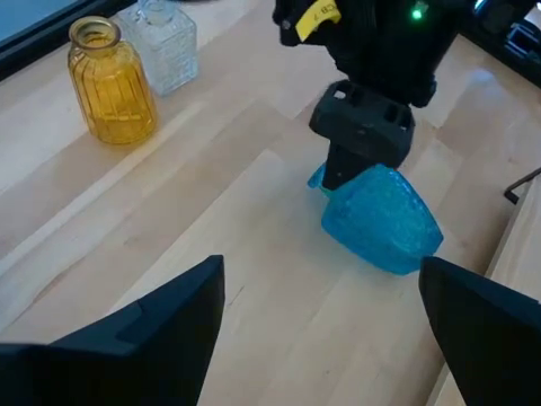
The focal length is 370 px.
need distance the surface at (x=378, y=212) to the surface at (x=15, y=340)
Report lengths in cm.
29.9
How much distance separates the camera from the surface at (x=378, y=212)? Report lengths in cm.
28.6
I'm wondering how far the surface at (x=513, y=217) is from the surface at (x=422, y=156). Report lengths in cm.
11.8
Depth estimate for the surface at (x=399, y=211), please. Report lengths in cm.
28.4
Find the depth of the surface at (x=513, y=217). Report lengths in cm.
36.3
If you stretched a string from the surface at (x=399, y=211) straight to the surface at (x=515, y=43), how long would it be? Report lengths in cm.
43.0
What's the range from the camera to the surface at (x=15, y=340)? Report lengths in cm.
28.7
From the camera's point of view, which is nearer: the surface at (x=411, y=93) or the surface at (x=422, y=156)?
surface at (x=411, y=93)
